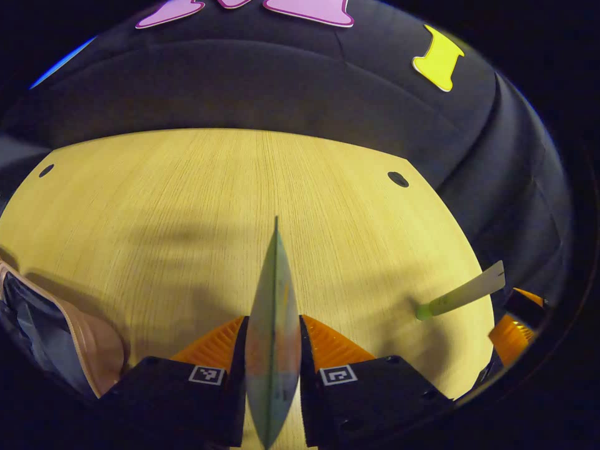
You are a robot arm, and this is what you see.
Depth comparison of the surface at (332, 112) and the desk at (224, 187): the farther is the surface at (332, 112).
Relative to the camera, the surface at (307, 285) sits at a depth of nineteen centimetres.
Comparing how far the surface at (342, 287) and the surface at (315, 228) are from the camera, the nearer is the surface at (342, 287).
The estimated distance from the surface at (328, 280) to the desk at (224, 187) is nineteen centimetres.
